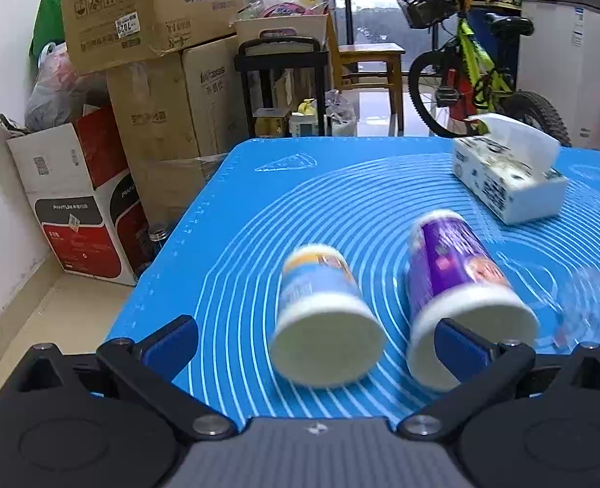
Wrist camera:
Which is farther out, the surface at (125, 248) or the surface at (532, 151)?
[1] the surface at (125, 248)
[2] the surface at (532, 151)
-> 1
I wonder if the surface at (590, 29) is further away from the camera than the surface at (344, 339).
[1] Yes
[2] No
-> 1
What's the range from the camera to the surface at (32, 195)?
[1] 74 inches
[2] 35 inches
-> 2
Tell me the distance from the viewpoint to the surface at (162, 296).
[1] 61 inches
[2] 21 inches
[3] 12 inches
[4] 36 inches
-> 3
